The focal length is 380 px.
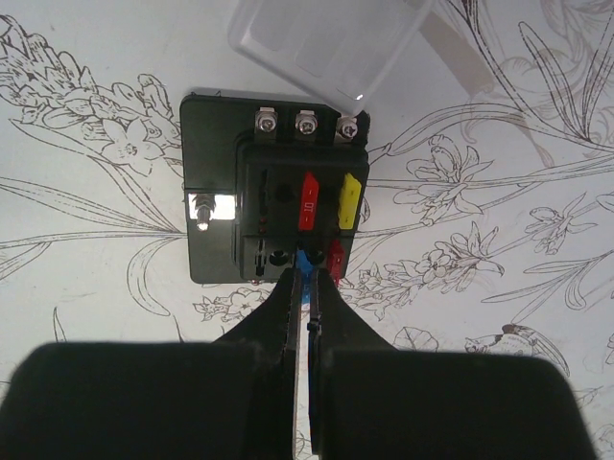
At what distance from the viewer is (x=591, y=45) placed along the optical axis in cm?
14.8

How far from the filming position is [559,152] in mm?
175

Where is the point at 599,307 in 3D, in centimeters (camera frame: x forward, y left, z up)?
(25.0, -19.4, -5.0)

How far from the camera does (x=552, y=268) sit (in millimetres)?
220

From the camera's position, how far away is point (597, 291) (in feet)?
0.789

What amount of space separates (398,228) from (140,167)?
118 millimetres

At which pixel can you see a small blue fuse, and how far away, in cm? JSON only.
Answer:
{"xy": [303, 263], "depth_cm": 14.7}

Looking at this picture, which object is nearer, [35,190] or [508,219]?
[35,190]

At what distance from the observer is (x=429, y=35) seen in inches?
5.35

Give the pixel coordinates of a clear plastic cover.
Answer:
[331, 43]

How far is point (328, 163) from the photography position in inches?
5.31

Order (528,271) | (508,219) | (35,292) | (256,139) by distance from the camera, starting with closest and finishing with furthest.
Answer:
(256,139) < (35,292) < (508,219) < (528,271)

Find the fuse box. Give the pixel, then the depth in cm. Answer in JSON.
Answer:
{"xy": [270, 192], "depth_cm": 13.7}

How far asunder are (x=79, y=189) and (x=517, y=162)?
189 millimetres

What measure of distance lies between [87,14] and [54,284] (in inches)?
4.53

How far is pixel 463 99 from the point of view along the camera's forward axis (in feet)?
0.498

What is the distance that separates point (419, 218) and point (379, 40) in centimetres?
8.4

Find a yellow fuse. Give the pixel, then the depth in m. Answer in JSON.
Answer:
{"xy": [350, 200], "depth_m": 0.136}

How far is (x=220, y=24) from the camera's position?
0.123 m

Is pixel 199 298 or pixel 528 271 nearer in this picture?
pixel 199 298

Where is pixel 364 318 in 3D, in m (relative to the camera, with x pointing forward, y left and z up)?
(0.216, -0.031, -0.050)

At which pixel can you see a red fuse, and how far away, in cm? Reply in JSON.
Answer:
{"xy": [309, 201], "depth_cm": 13.5}
